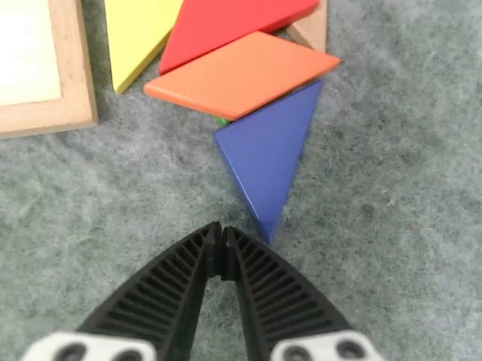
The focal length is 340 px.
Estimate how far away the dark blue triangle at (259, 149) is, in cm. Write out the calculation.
Actual size: about 3.3 cm
Endpoints: (214, 135), (297, 162)
Size in the image = sqrt((297 - 214)^2 + (162 - 135)^2) = 87 px
Distance from the camera = focal length * actual size / size in the image = 340 * 3.3 / 87 = 12.9 cm
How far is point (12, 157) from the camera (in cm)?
12.9
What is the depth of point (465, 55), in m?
0.15
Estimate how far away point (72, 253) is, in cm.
12.9
